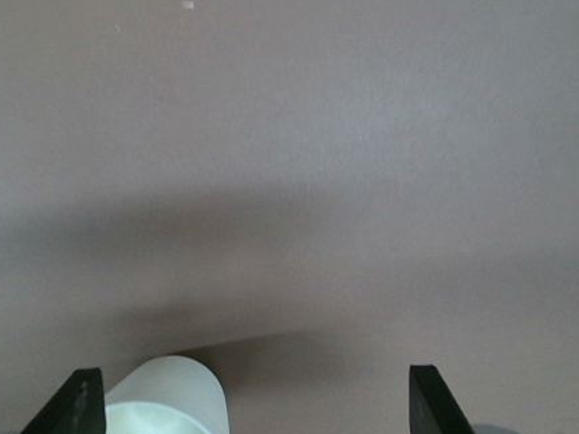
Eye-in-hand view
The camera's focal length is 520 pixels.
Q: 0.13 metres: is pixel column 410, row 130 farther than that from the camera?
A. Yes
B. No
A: A.
